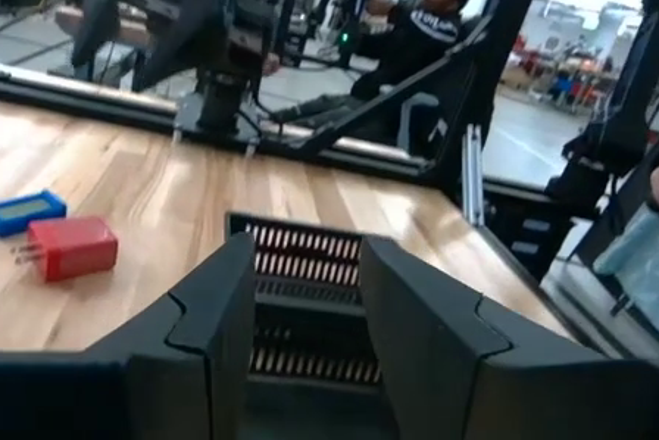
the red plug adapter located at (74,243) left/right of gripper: left
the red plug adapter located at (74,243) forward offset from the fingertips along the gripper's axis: 232 millimeters
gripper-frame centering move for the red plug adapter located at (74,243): 158 millimeters to the left, 116 millimeters down
